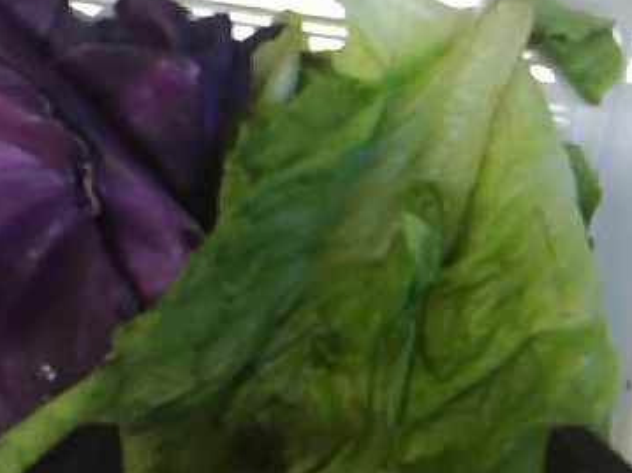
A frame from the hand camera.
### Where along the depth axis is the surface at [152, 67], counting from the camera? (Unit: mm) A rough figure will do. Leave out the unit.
141

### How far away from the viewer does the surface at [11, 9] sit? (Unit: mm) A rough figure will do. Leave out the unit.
143

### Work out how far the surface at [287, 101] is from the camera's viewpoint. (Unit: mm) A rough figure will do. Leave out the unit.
148

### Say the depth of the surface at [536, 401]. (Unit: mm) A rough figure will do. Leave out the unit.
131

